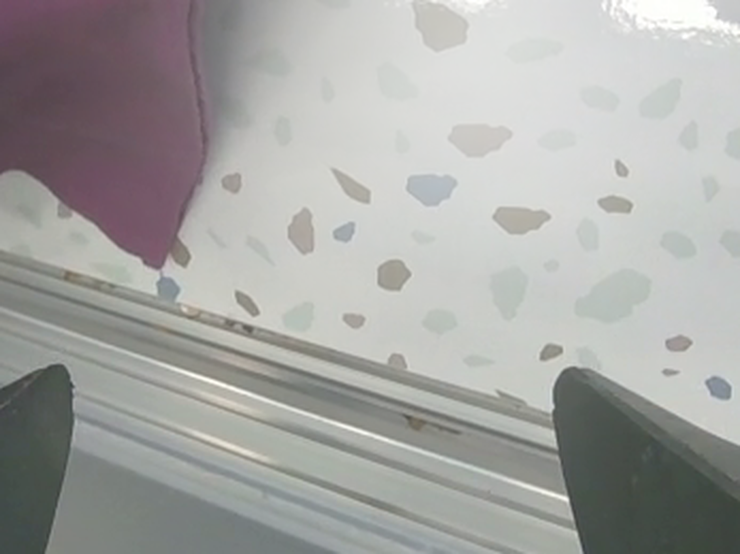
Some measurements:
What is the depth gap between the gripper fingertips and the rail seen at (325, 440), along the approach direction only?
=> 4.3 inches
